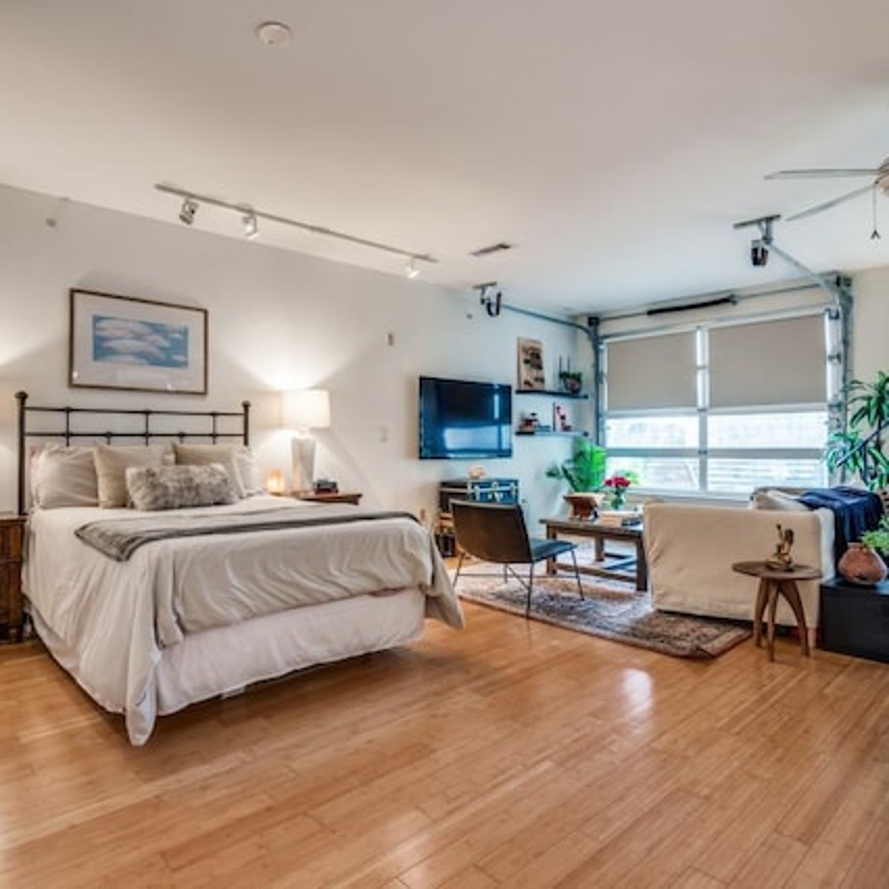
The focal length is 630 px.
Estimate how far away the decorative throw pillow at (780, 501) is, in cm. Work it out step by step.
Opposite edges: (750, 505), (810, 508)
True size ≈ 35.4 cm
Size in pixels = √((810 - 750)² + (508 - 505)²) = 60 px
Depth = focal length × true size / size in pixels = 630 × 35.4 / 60 = 371.7 cm
